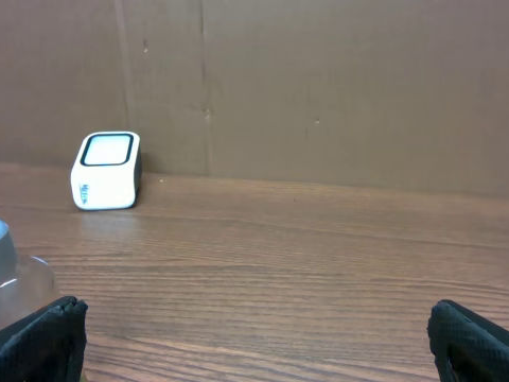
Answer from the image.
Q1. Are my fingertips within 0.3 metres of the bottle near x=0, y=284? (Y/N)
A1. Y

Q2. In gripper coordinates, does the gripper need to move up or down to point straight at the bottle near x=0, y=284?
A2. down

